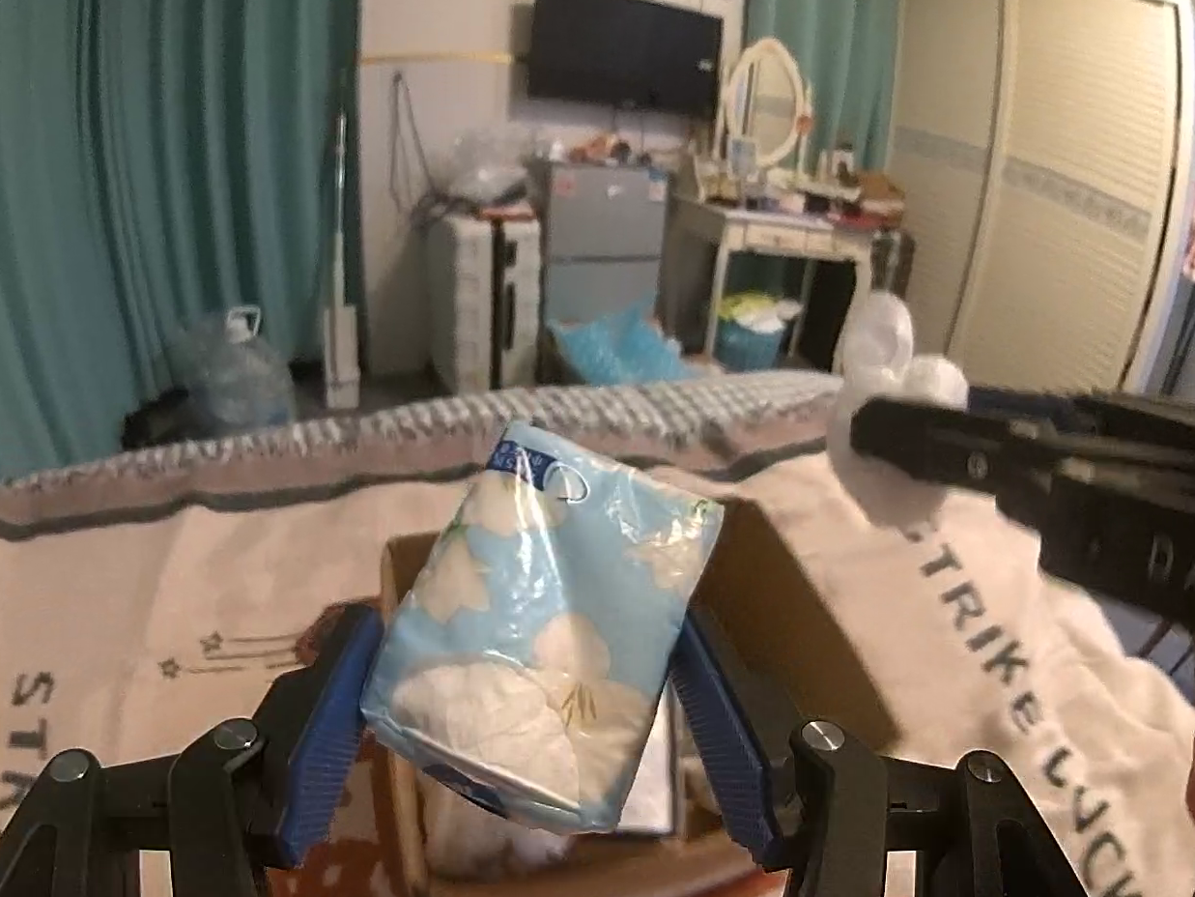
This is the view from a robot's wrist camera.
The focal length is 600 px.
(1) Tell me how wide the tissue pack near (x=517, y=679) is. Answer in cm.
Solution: approx. 5.4 cm
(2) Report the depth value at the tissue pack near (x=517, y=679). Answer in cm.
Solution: approx. 10.7 cm
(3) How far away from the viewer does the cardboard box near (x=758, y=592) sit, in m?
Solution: approx. 0.332 m
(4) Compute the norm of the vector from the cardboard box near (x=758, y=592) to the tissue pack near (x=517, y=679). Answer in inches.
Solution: approx. 10.6 in
